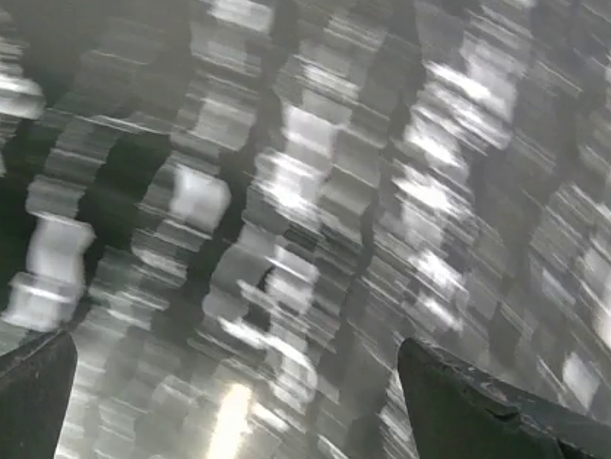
(1) Roughly how much farther back than the spot at pixel column 165, row 380 is the spot at pixel column 592, row 203 in millimetres? Reply in plain English.
Solution: Close to 217 mm.
(2) The spot at pixel column 43, row 430 is how far from the camera in millimetres? Reply in plain English.
Solution: The spot at pixel column 43, row 430 sits about 117 mm away.
(3) Which is nearest the camera out of the spot at pixel column 461, row 380 and the spot at pixel column 522, row 84? Reply in plain English.
Solution: The spot at pixel column 461, row 380 is the nearer one.
(4) How far is the spot at pixel column 462, row 307 from where the picture was taken in millimetres? Reply in plain English.
Solution: The spot at pixel column 462, row 307 sits about 397 mm away.
